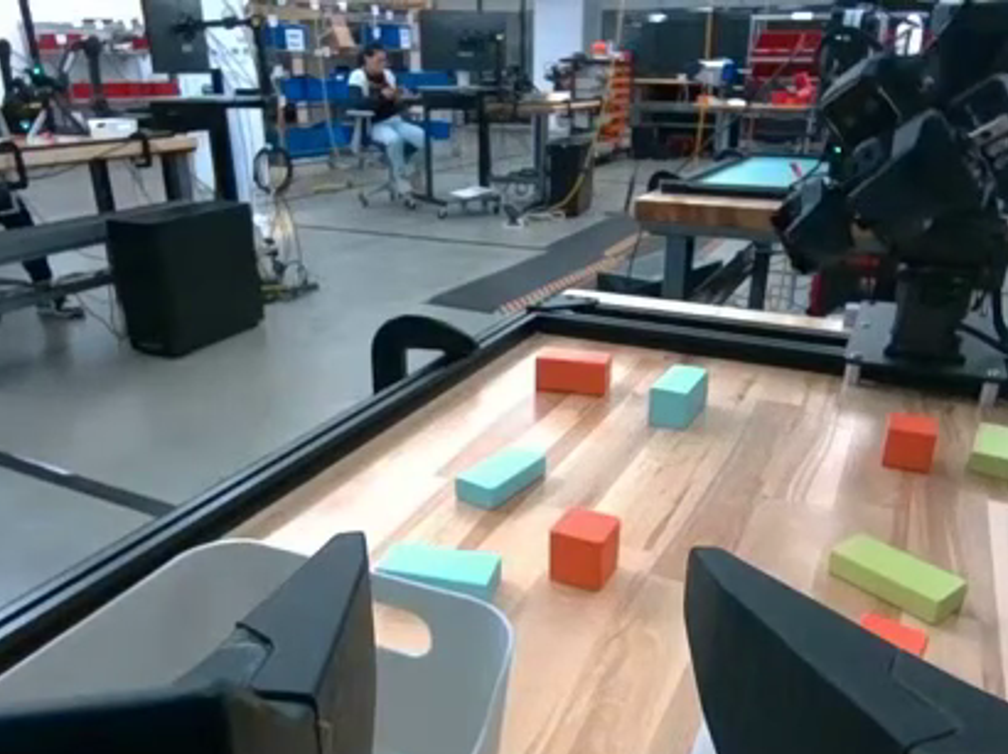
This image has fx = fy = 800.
Suppose the lime green block near (908, 580) is to be moved into the red block near (586, 536)'s column of the photo. Is the needed shift toward the right?
no
A tight bounding box around the teal block near (510, 470) must grow to also include the lime green block near (908, 580). Which side edge has to be pushed outward, the right or left one?
right
